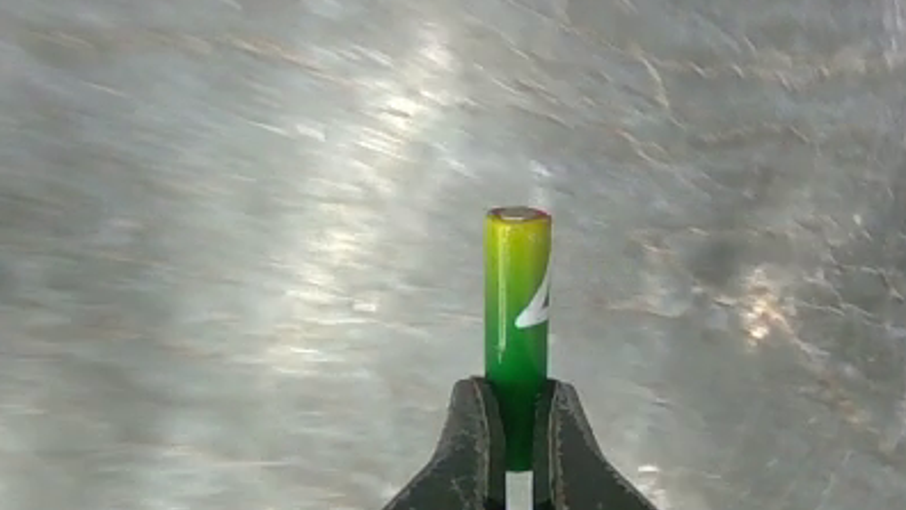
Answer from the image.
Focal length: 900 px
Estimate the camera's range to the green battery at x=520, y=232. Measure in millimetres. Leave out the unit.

133

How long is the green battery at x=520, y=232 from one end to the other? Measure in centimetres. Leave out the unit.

4.3

